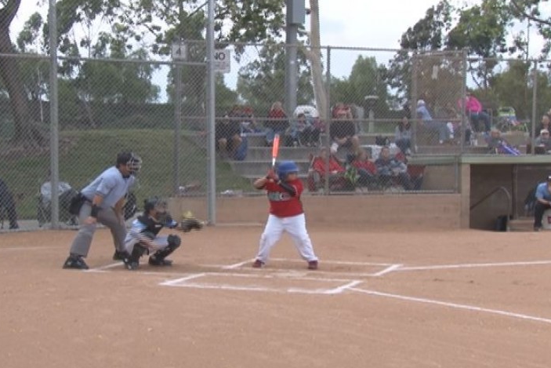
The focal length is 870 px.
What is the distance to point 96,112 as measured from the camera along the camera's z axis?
15.6 m

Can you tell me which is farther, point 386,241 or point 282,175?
point 386,241

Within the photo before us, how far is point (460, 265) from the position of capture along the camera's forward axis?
11.4 m

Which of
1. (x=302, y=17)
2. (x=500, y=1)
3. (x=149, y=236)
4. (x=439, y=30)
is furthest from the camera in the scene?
(x=439, y=30)

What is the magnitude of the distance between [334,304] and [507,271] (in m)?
3.45

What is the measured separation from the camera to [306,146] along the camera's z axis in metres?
16.9

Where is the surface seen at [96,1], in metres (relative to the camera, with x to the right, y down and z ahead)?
(-3.29, -3.36, 15.91)

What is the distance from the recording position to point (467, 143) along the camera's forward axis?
1812 centimetres

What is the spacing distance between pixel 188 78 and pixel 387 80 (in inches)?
167

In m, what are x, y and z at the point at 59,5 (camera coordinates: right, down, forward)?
(-3.83, -3.16, 15.29)

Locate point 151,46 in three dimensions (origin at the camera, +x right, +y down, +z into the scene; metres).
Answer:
(-2.37, -2.62, 16.55)

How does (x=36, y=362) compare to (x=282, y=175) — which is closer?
(x=36, y=362)

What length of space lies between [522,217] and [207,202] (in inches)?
310

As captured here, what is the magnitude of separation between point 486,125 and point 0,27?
10.0 metres

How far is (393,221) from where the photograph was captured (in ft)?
56.3

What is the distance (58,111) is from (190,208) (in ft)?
9.75

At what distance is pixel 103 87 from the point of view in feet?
51.1

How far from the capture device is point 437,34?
68058 mm

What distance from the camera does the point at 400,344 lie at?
21.6ft

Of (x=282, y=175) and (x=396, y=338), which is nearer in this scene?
(x=396, y=338)

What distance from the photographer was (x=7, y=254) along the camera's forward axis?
38.9 feet

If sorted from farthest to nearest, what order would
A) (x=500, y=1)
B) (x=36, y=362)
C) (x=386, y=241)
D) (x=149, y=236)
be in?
1. (x=500, y=1)
2. (x=386, y=241)
3. (x=149, y=236)
4. (x=36, y=362)

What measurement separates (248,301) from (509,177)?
12.7 m
